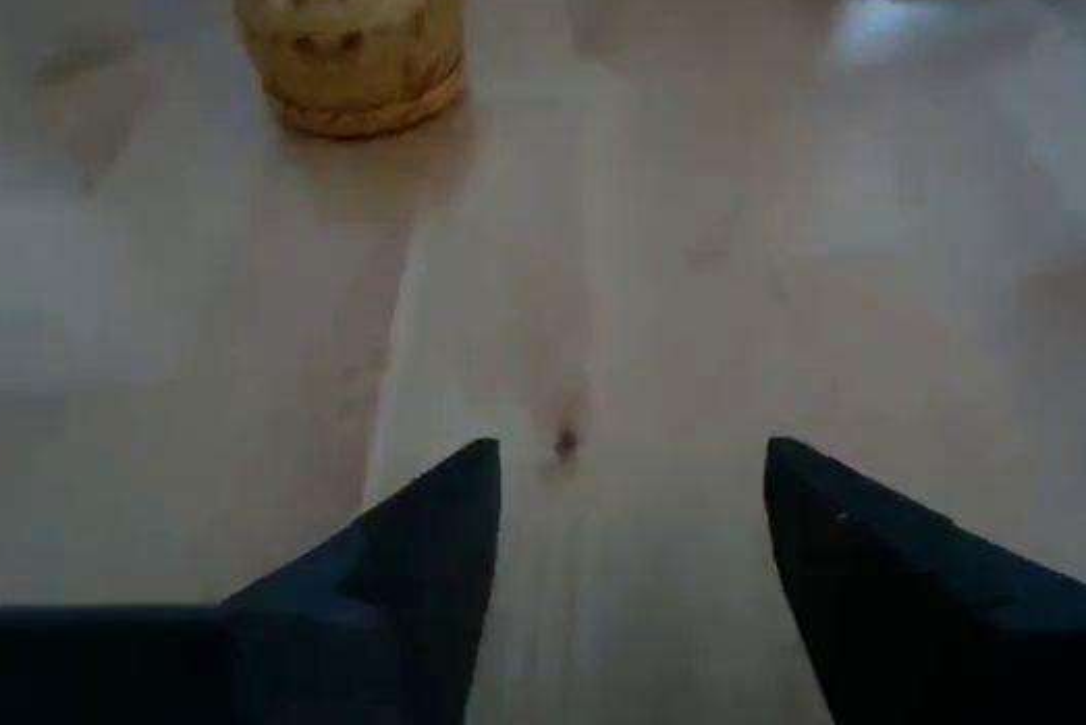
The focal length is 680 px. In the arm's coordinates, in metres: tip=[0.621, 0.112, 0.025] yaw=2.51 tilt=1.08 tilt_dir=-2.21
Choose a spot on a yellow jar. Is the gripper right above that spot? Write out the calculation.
Yellow jar: pixel (349, 52)
Spot straight below the gripper: (628, 515)
Offset right in the image ≈ -0.070 m
Offset up in the image ≈ 0.122 m
Image right, in the arm's axes = (cos(yaw), sin(yaw)) = (cos(2.51), sin(2.51)) = (-0.807, 0.590)
Image up, in the arm's axes = (-sin(yaw), cos(yaw)) = (-0.590, -0.807)
Move = offset right * image right + offset up * image up = -0.070 * (-0.807, 0.590) + 0.122 * (-0.590, -0.807) = (-0.015, -0.140) m
Goal = tip + move = (0.621, 0.112) + (-0.015, -0.140) = (0.606, -0.028) m
Distance to move = sqrt((-0.015)^2 + (-0.140)^2) = 0.141 m
Lined up (within 0.02 m)? 0.141 >= 0.02, so no
